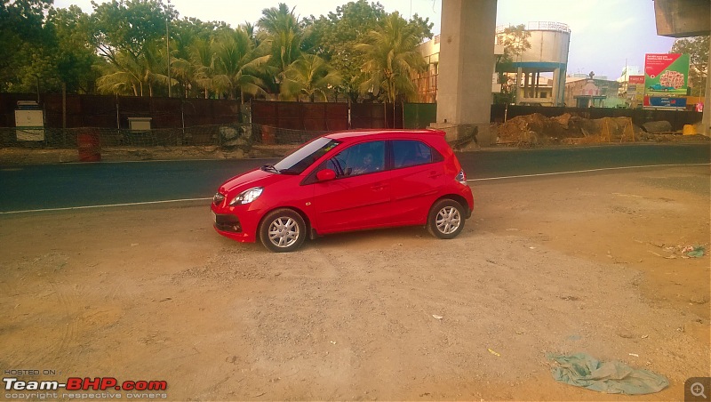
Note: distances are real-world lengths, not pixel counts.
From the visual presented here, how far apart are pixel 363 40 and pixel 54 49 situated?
77.9ft

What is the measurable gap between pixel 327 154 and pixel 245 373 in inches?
158

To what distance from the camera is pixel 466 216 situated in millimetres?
8352

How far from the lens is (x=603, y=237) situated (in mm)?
8477

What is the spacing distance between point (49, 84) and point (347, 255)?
31299mm

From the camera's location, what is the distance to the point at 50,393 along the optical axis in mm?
3799

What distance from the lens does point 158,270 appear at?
654 centimetres

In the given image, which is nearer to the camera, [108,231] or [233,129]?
[108,231]

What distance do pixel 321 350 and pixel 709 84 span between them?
4391cm

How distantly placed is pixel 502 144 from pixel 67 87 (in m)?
28.2

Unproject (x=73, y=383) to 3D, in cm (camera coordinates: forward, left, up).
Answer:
(391, 204, -132)

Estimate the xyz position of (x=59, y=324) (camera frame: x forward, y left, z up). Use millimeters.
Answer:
(4922, 2693, -1122)

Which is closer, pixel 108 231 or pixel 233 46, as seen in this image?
pixel 108 231

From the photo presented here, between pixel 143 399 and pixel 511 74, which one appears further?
pixel 511 74

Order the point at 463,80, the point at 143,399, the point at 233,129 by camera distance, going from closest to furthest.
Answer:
1. the point at 143,399
2. the point at 233,129
3. the point at 463,80

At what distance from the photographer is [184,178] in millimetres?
15016

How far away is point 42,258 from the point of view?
6984 mm

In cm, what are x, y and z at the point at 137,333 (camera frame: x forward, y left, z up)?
(475, 192, -116)

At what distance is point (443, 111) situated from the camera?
26797 millimetres

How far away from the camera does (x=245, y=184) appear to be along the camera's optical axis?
7.33 meters

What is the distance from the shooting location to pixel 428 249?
7613 millimetres

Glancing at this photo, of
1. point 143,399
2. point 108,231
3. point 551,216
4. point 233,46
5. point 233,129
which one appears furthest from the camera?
point 233,46

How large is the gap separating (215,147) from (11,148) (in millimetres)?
7526
